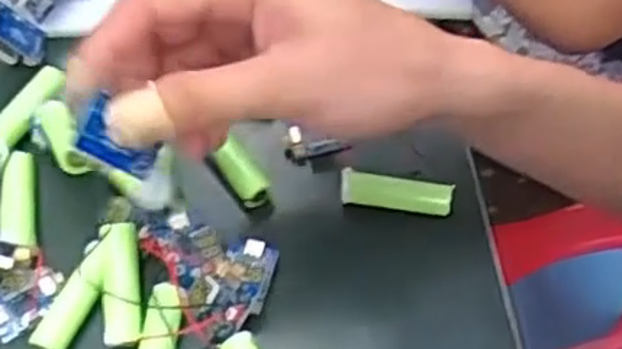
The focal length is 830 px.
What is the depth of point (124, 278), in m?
0.332
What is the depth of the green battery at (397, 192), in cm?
38.1
